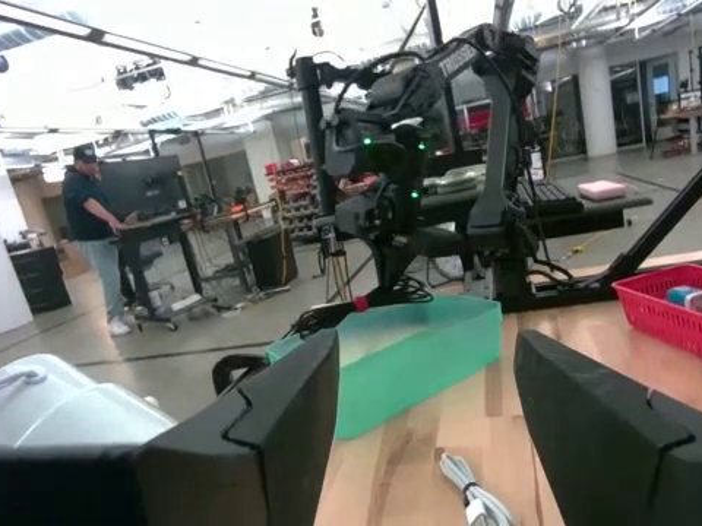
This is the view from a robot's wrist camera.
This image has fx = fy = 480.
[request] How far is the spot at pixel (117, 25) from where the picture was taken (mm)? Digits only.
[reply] 3849
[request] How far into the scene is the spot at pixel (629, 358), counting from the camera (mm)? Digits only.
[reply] 506
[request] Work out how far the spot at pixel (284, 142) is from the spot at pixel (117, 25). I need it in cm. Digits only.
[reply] 163
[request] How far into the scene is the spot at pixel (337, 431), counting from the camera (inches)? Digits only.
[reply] 19
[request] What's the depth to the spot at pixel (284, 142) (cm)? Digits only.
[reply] 475
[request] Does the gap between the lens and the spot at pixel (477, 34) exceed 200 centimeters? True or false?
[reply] False
